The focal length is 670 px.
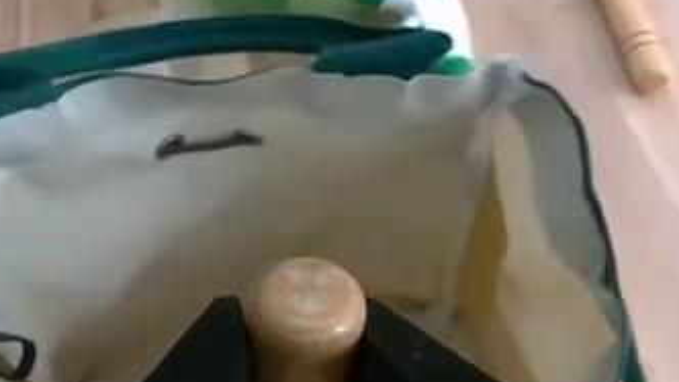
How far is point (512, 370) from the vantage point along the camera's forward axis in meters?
0.185

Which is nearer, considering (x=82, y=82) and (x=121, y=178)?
(x=82, y=82)

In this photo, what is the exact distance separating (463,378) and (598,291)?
97mm

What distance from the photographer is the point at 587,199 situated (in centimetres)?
16.7

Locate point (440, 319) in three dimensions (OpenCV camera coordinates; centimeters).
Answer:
(3.6, 4.7, 24.7)

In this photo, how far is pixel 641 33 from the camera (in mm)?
372

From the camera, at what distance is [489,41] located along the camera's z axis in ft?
1.258

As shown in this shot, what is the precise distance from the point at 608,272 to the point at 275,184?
3.83 inches

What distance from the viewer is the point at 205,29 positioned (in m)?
0.183

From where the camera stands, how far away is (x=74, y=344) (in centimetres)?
22.2

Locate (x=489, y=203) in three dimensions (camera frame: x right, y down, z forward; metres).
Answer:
(0.041, 0.004, 0.194)

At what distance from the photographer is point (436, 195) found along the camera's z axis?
0.210m

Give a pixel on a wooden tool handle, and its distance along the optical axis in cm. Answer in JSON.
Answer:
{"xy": [303, 350], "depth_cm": 8.9}

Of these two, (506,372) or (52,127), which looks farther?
(506,372)

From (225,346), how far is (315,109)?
0.352 ft

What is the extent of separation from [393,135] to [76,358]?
0.140 metres

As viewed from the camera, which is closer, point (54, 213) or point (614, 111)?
point (54, 213)

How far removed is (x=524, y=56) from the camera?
378mm
